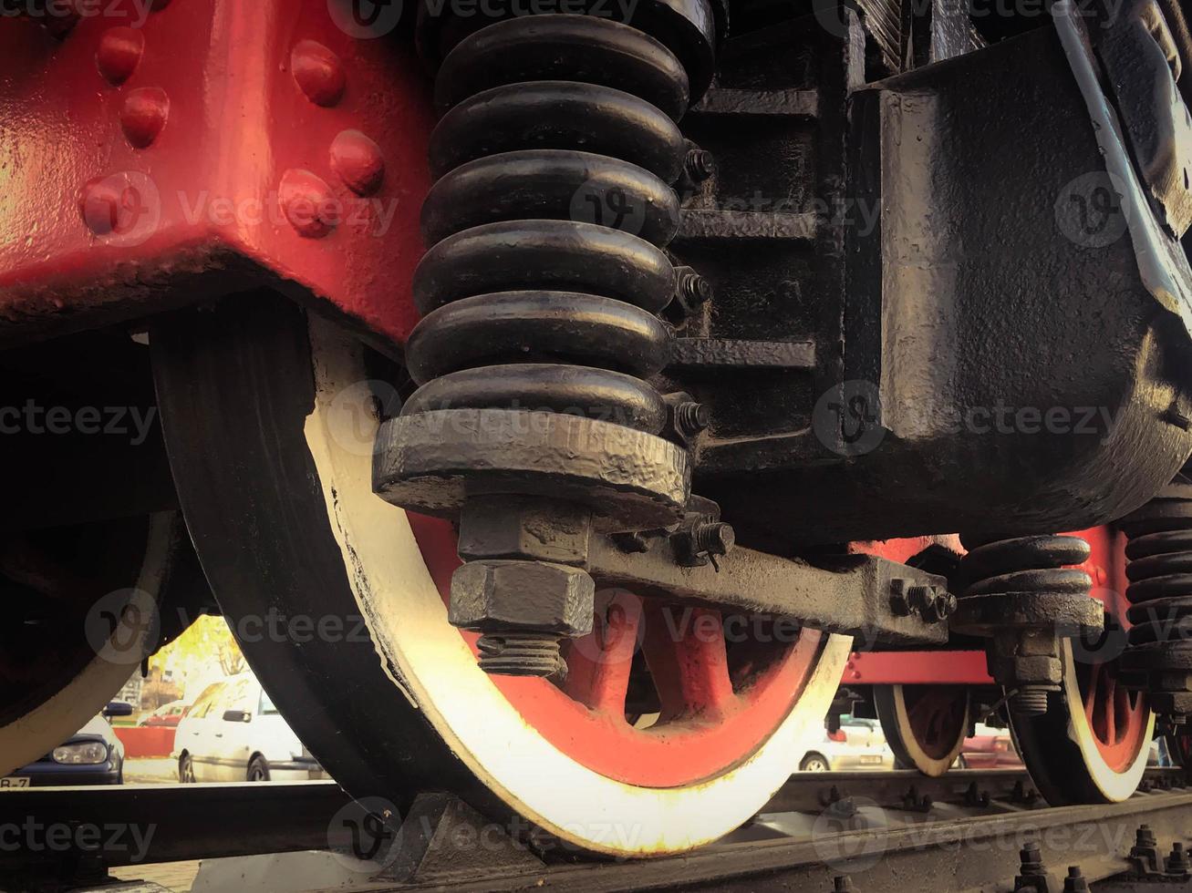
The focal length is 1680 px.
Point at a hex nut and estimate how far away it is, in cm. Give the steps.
Location: (523, 598)
Edge pixels: (450, 593), (594, 601)
Size in the image = sqrt((594 - 450)^2 + (601 - 593)^2) = 144 px
Actual size ≈ 10.9 cm
Distance from the camera = focal length * actual size / size in the image = 1680 * 10.9 / 144 = 127.2 cm
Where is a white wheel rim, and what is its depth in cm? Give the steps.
Location: (472, 691)
Edge pixels: (305, 434), (715, 838)
Size in the image = sqrt((715 - 305)^2 + (838 - 434)^2) = 576 px
Actual size ≈ 54.4 cm
Distance from the camera = focal length * actual size / size in the image = 1680 * 54.4 / 576 = 158.7 cm
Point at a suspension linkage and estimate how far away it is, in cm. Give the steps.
Location: (787, 589)
Edge pixels: (586, 563), (948, 610)
Size in the image = sqrt((948 - 586)^2 + (610 - 563)^2) = 365 px
Actual size ≈ 39.4 cm
Distance from the camera = focal length * actual size / size in the image = 1680 * 39.4 / 365 = 181.3 cm
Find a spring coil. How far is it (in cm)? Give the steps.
Location: (550, 220)
Edge pixels: (532, 406), (571, 16)
Size in the image = sqrt((571 - 532)^2 + (406 - 16)^2) = 392 px
Actual size ≈ 30.3 cm
Distance from the camera = focal length * actual size / size in the image = 1680 * 30.3 / 392 = 129.9 cm
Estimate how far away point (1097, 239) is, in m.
1.44
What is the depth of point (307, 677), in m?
1.57
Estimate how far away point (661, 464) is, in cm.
126.8
